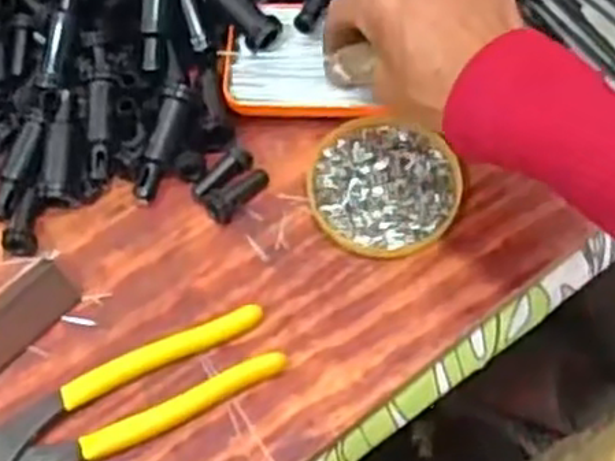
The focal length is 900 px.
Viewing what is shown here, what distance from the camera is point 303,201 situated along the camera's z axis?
50.6 cm

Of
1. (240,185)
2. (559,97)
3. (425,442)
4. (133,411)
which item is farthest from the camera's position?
(425,442)

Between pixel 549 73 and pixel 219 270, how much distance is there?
19.9 centimetres

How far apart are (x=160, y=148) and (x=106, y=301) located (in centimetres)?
9.0

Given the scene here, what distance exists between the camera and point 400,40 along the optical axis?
0.437 metres

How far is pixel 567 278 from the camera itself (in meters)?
0.510

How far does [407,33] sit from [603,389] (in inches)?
33.39

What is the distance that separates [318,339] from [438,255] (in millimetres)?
81

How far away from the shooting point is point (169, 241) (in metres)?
0.500

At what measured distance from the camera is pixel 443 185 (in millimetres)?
504

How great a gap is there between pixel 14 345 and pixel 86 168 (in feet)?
0.348

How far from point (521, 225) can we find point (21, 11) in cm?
31.7

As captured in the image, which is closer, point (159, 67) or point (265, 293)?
point (265, 293)

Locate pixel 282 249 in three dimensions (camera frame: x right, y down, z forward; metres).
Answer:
(-0.013, 0.010, 0.494)

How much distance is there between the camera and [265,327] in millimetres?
470

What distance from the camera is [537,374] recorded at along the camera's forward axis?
1.165 metres

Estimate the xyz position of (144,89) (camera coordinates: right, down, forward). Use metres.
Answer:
(-0.094, -0.081, 0.519)

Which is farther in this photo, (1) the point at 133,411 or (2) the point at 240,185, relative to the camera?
(2) the point at 240,185

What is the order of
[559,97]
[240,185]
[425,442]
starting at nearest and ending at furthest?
[559,97], [240,185], [425,442]

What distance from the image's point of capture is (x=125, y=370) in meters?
0.458

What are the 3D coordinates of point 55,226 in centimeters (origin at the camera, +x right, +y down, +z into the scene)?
(-14.1, -0.2, 50.5)

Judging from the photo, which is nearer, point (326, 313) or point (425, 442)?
point (326, 313)

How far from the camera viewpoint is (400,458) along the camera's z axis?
1.159 meters
